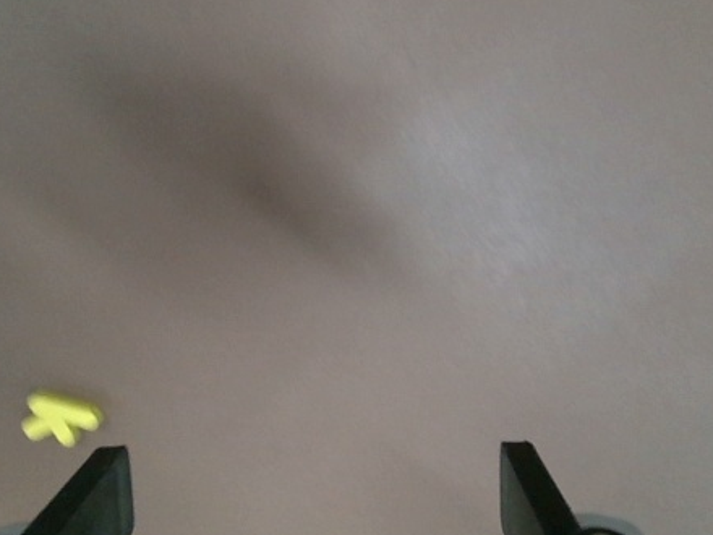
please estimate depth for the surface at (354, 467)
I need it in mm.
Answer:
337
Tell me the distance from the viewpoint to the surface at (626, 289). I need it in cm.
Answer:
31.8
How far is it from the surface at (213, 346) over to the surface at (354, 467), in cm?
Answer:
9.8
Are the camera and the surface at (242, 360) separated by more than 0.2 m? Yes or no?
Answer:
yes
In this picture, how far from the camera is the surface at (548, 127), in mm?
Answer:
298
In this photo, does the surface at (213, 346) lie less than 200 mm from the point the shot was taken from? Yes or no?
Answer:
no
